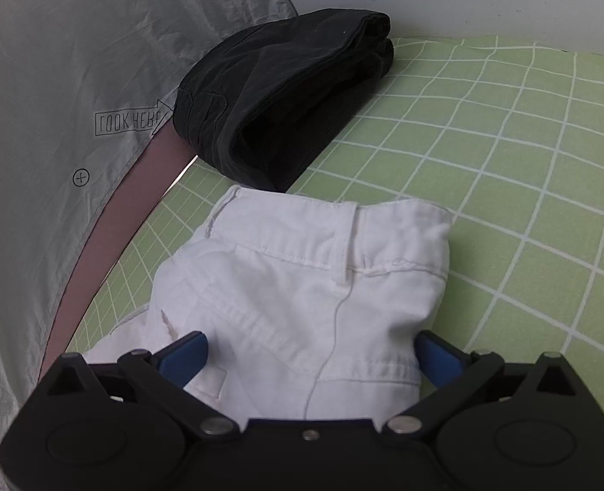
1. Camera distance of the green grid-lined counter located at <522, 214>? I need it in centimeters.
16.2 cm
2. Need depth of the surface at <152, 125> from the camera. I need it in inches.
17.9 in
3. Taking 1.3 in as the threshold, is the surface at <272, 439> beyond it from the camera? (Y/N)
Y
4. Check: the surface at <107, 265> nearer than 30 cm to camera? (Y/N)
N
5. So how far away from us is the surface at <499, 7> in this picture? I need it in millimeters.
222 mm
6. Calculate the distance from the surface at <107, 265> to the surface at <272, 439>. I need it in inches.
20.0 in
